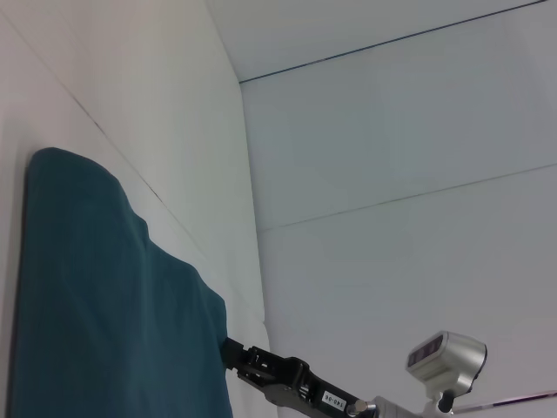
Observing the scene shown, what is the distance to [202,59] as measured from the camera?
2.962 feet

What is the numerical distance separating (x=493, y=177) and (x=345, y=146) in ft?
0.928

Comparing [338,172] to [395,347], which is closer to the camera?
[395,347]

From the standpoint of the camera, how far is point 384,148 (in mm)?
1048

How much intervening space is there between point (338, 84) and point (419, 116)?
0.196 metres

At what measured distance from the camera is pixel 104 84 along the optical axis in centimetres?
48.2

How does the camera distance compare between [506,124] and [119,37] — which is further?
[506,124]

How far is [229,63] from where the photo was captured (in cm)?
114.3

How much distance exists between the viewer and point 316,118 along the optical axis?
1129 mm

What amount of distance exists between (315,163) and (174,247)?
0.565 metres

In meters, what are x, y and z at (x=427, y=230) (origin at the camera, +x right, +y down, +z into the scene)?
(0.275, 0.032, 0.945)

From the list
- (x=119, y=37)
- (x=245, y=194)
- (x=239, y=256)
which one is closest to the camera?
(x=119, y=37)

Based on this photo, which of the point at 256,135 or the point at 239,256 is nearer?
the point at 239,256

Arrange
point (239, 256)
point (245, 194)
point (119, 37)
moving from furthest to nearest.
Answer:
point (245, 194), point (239, 256), point (119, 37)

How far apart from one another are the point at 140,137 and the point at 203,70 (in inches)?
15.29

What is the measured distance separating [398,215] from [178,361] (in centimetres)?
59.2

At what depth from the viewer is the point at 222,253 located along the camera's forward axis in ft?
2.454

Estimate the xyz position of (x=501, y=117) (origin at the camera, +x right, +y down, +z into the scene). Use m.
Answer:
(0.433, -0.181, 1.013)

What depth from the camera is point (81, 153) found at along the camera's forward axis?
408 millimetres

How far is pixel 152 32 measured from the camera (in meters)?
0.662

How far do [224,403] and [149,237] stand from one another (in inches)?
7.67

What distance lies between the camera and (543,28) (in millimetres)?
1088

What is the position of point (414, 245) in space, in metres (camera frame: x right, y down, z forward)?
(0.251, 0.058, 0.938)
